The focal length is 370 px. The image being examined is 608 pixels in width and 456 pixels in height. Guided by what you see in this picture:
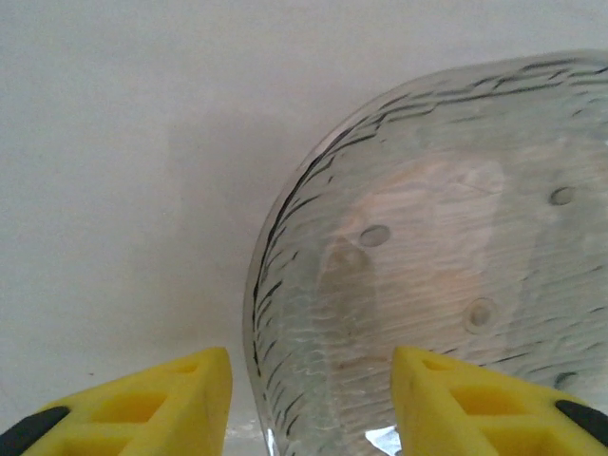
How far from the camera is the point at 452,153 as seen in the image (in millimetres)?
106

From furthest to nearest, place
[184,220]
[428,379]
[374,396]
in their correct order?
[374,396], [184,220], [428,379]

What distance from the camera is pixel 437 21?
0.324 feet

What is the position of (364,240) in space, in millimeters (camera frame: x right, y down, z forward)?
(17, 4, 106)

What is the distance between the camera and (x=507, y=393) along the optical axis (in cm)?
6.8

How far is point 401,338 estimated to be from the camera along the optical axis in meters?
0.11

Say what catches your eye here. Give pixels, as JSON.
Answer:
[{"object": "clear plate", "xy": [447, 248]}]

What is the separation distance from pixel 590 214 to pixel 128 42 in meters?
0.14

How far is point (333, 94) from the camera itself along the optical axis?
0.10 metres

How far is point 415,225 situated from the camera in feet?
0.35

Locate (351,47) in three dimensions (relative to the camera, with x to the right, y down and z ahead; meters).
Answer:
(0.012, -0.046, 0.096)

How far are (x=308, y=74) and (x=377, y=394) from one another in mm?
96

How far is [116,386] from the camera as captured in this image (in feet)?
0.23

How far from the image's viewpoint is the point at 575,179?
116mm

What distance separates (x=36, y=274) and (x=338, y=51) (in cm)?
9.4

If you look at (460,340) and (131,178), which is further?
(460,340)

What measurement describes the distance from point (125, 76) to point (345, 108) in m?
0.05
